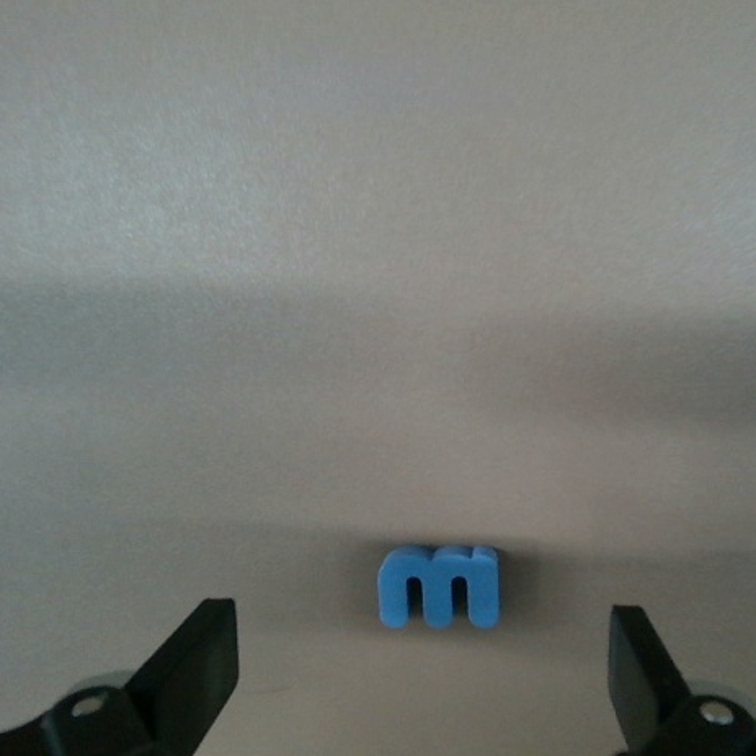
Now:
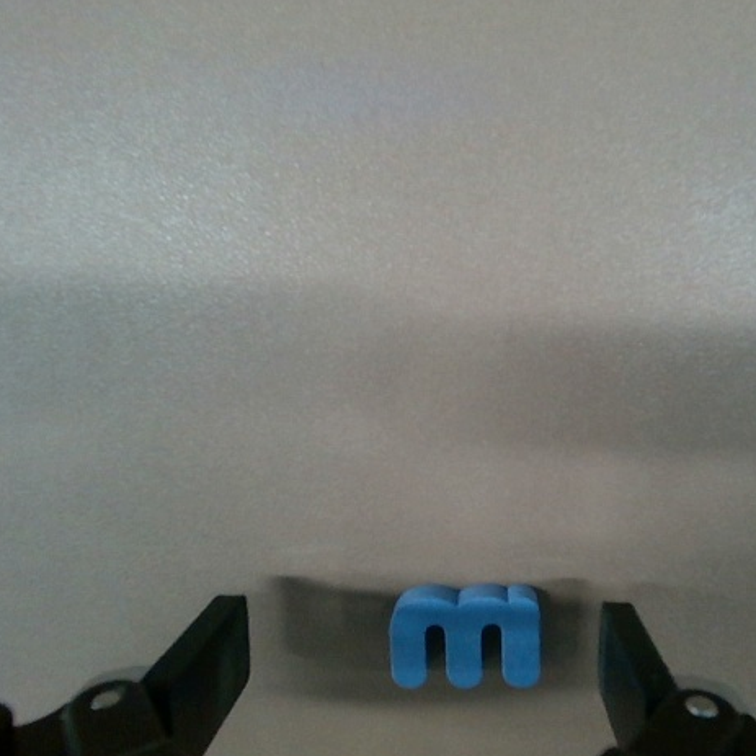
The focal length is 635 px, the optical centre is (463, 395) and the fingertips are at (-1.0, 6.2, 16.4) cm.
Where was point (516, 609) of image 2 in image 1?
[479, 565]
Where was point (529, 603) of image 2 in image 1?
[489, 560]
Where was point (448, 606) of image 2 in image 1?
[424, 562]
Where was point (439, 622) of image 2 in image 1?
[417, 574]
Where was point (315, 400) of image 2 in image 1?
[312, 388]
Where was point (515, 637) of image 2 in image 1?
[478, 587]
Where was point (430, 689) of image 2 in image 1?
[412, 628]
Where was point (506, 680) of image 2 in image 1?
[472, 621]
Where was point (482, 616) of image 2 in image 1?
[451, 570]
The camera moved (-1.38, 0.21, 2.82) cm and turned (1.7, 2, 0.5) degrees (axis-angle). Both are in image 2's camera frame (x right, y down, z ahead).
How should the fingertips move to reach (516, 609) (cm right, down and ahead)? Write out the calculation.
Match in image 1: (479, 565)
Lens distortion: small
Without the rotation = (479, 565) rotated by (-1.7, -2, -0.5) degrees = (458, 585)
Shift in x = 458 - 516 = -58 px
Pixels from centre = 458 - 463 = -5 px
Depth = (focal length × move right - pixels from centre × move ahead) / shift = (635 × (-1.38) - (-5) × 2.82) / (-58) = (-876.3 - (-14.1)) / (-58) = -862.2 / (-58) = 14.9 cm
Right of the camera = (x - centre x) × depth / focal length = (516 - 463) × 14.9 / 635 = 1.2 cm
Down from the camera = (y - centre y) × depth / focal length = (609 - 395) × 14.9 / 635 = 5.0 cm
Offset = (right, down, depth) - fingertips = (1.2, 5.0, 14.9) - (-1.0, 6.2, 16.4) = (2.2, -1.2, -1.5) cm
If I closed now, would that point be between the fingertips? maybe
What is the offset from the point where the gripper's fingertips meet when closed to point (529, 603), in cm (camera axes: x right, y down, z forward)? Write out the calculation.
Match in image 1: (489, 560)
Lens distortion: small
Without the rotation = (489, 560) rotated by (-1.7, -2, -0.5) degrees = (468, 580)
Shift in x = 468 - 529 = -61 px
Pixels from centre = 468 - 463 = 5 px
Depth = (focal length × move right - pixels from centre × move ahead) / shift = (635 × (-1.38) - 5 × 2.82) / (-61) = (-876.3 - 14.1) / (-61) = -890.4 / (-61) = 14.6 cm
Right of the camera = (x - centre x) × depth / focal length = (529 - 463) × 14.6 / 635 = 1.5 cm
Down from the camera = (y - centre y) × depth / focal length = (603 - 395) × 14.6 / 635 = 4.8 cm
Offset = (right, down, depth) - fingertips = (1.5, 4.8, 14.6) - (-1.0, 6.2, 16.4) = (2.5, -1.4, -1.8) cm
If I closed now, would that point be between the fingertips? maybe
